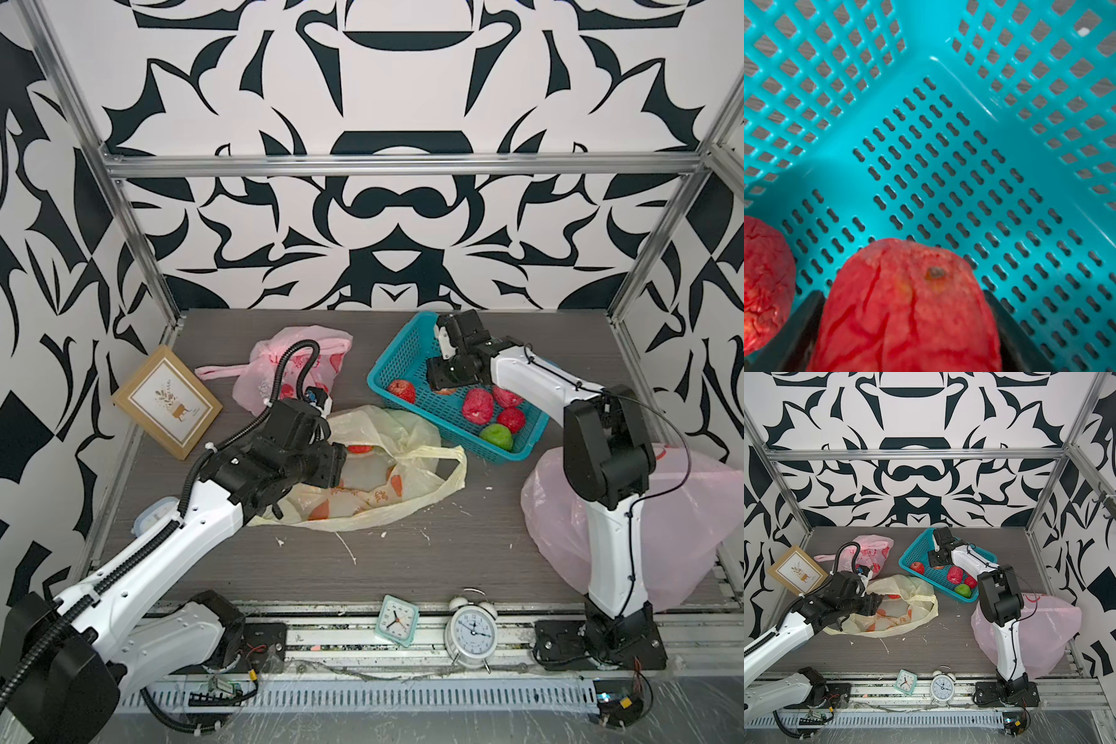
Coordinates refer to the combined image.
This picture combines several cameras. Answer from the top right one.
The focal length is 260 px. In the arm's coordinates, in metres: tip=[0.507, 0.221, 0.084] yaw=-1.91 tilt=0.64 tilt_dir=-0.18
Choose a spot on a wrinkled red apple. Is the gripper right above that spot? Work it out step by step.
Wrinkled red apple: at (904, 321)
Going straight down, the gripper lands at: (907, 301)
Gap right in the picture ≈ 0.003 m
Gap up in the picture ≈ 0.005 m, ignoring height (the point only appears below the landing spot because of the viewpoint)
Picture right, in the arm's axes = (cos(yaw), sin(yaw)) = (cos(-1.91), sin(-1.91)) = (-0.333, -0.943)
Picture up, in the arm's axes = (-sin(yaw), cos(yaw)) = (0.943, -0.333)
Move = gap right × picture right + gap up × picture up = 0.003 × (-0.333, -0.943) + 0.005 × (0.943, -0.333) = (0.004, -0.004) m
New position = tip + move = (0.507, 0.221) + (0.004, -0.004) = (0.511, 0.217) m
Length of the move = √(0.004² + (-0.004)²) = 0.006 m
Lined up (within 0.02 m)? 0.006 < 0.02, so yes
